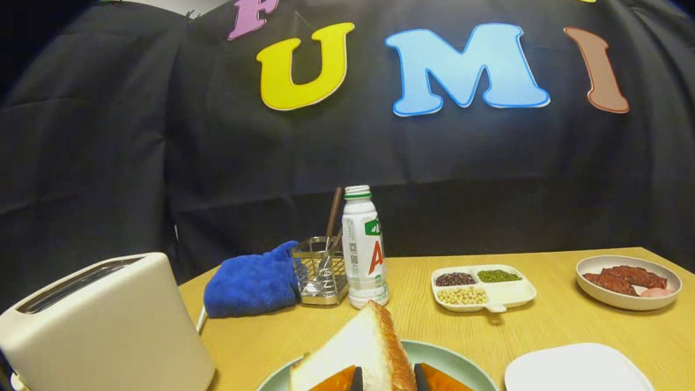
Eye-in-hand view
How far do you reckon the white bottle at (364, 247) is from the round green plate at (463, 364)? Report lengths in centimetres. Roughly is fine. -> 23
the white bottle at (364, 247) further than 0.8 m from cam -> No.
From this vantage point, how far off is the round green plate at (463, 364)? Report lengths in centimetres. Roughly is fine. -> 20
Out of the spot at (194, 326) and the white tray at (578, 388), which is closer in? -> white tray at (578, 388)
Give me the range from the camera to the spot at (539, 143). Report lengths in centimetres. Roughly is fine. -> 53
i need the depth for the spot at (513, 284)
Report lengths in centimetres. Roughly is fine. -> 37
